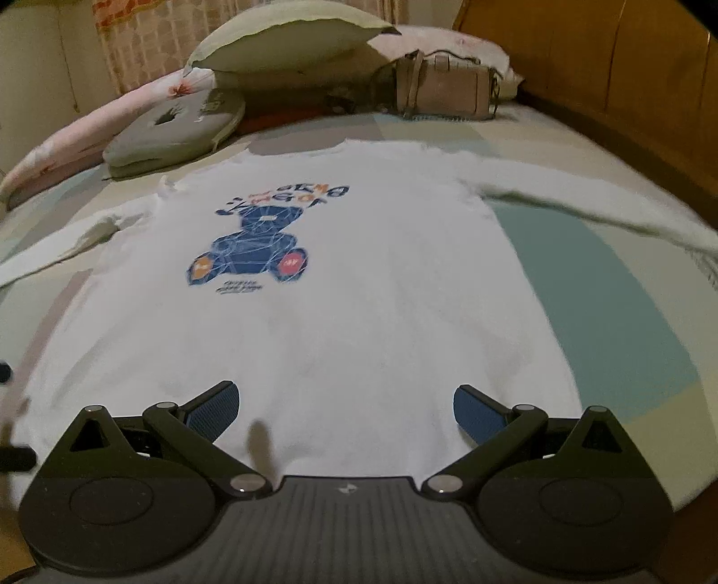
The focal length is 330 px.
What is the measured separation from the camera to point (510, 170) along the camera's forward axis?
1.168ft

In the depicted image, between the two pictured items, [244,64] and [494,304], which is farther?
[244,64]

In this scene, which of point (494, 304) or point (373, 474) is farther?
point (494, 304)

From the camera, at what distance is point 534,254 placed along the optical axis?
0.786 feet

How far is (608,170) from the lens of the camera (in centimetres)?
39.5

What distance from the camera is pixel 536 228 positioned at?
0.873 feet

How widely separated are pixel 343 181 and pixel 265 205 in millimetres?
92

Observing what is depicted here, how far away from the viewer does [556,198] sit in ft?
0.960

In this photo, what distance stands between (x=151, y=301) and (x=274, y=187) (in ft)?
0.668

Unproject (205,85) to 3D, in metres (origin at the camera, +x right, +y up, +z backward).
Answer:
(-0.359, 0.566, -0.655)

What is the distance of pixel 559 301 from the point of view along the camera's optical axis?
201 mm

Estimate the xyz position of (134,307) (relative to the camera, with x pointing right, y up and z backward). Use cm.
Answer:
(-17.7, 0.1, -23.9)

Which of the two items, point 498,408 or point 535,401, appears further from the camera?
point 535,401

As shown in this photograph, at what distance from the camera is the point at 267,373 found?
0.186 metres

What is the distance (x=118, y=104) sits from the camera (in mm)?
661

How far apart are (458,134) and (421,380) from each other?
1.601ft

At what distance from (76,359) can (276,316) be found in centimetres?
17.7

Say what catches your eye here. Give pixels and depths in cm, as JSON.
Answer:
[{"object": "white sweatshirt", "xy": [341, 315], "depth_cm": 21.4}, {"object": "printed bear", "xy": [251, 252], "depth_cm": 27.7}]
